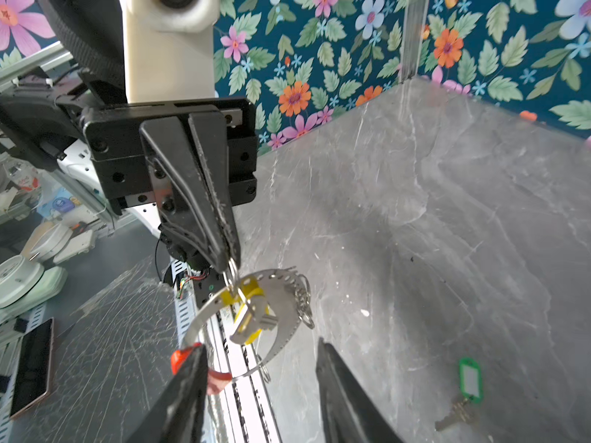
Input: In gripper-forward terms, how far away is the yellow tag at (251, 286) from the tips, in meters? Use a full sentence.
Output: Counting only the direction the gripper points, the yellow tag at (251, 286) is ahead of the jaw tips by 0.028 m.
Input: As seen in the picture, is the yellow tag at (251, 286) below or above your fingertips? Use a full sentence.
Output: The yellow tag at (251, 286) appears above the fingertips in the picture.
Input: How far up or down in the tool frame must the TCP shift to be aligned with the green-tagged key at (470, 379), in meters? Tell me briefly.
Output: It's 0.233 m down in the gripper's frame.
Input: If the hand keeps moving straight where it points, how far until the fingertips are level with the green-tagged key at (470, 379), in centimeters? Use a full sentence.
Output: The forward offset of the green-tagged key at (470, 379) from the gripper's fingertips along the gripper's axis is 13.0 cm.
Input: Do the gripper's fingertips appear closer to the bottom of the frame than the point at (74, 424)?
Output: No.
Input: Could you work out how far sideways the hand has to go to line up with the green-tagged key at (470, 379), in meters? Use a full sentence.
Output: I need to move sideways to line up with the green-tagged key at (470, 379), and the move is 0.268 m right.
